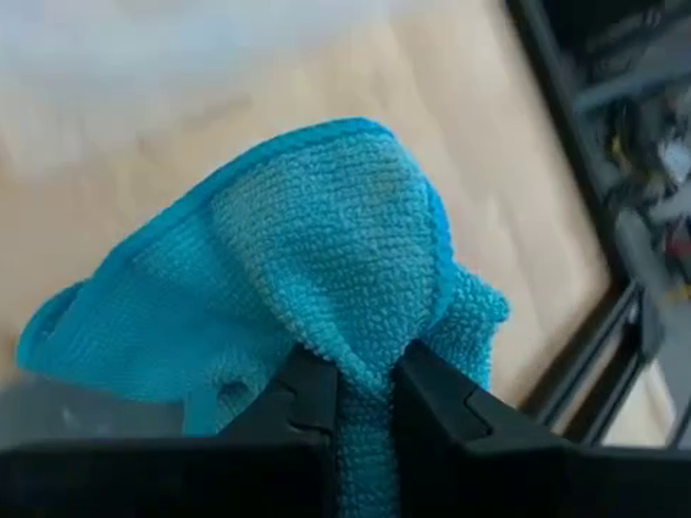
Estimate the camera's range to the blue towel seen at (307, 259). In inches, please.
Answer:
Maybe 3.4 in.
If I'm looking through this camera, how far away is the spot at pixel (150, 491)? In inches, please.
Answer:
It's roughly 1.4 in from the lens.
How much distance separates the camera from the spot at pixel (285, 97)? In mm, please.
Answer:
279 mm, roughly.
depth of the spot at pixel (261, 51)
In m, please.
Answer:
Estimated at 0.273 m.
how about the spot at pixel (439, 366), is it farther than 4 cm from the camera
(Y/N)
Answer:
Y
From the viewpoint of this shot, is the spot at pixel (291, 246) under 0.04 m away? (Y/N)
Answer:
N
